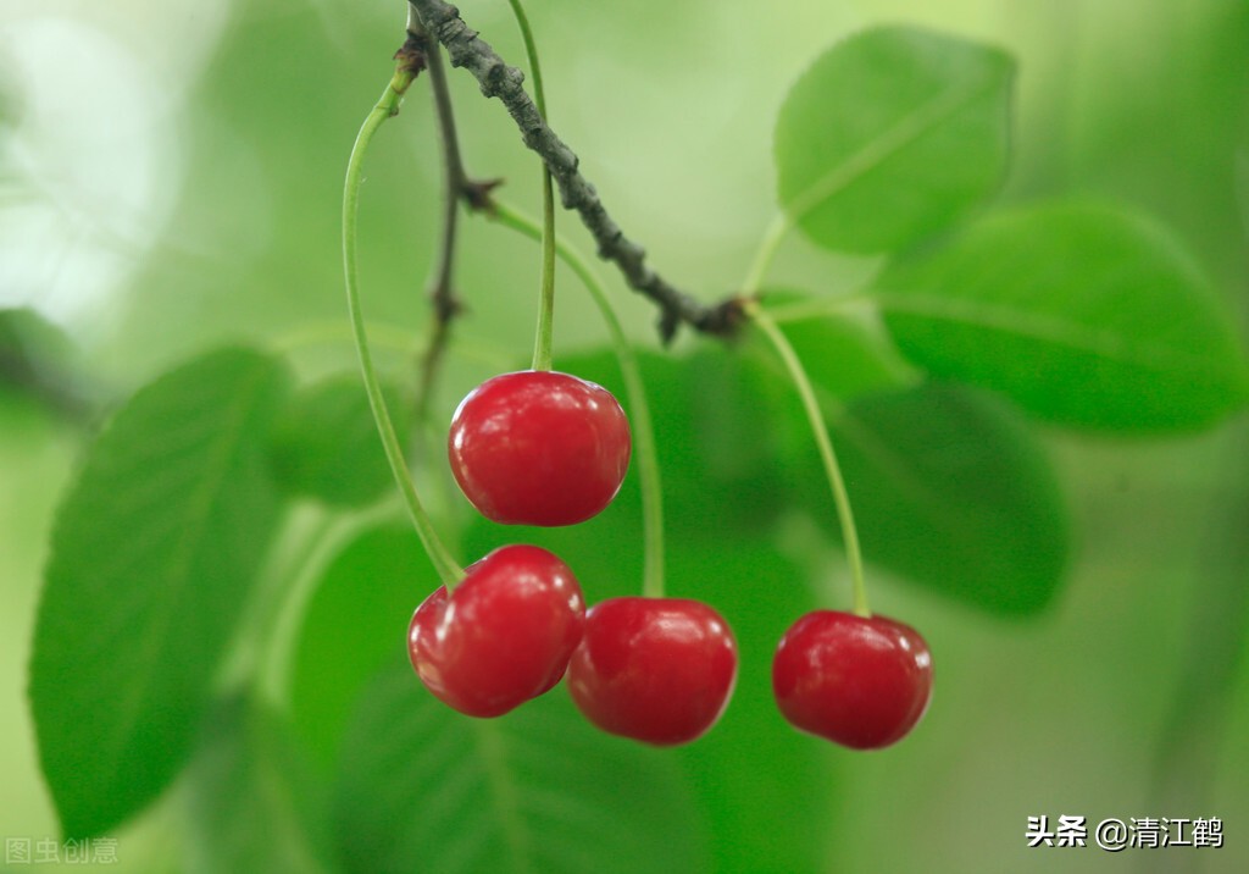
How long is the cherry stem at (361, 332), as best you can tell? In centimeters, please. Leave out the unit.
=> 5.5
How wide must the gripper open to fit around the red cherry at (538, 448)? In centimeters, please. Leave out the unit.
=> 1.9
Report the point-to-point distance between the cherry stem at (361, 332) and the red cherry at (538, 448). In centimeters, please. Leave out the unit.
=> 2.6
